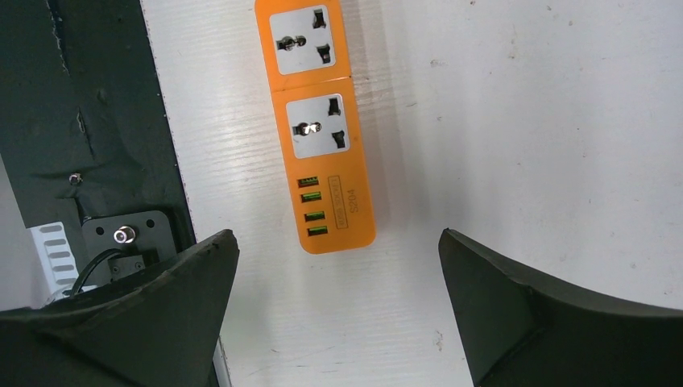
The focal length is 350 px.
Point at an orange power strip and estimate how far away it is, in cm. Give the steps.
Location: (300, 23)
Edge pixels: (278, 129), (357, 115)
Size in pixels = √((357 - 278)² + (129 - 115)²) = 80 px
Physical size ≈ 4.8 cm
Distance = focal length × physical size / size in pixels = 350 × 4.8 / 80 = 21.0 cm
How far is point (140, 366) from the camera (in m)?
0.079
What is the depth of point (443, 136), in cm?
23.0
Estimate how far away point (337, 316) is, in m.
0.256
